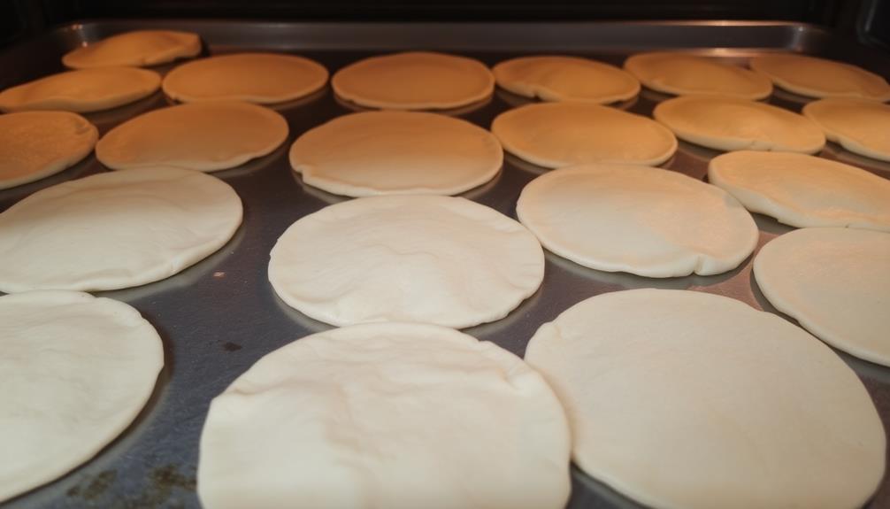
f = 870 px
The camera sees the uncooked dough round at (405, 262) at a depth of 32.4 centimeters.
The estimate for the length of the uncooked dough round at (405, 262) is 10.3 centimeters.
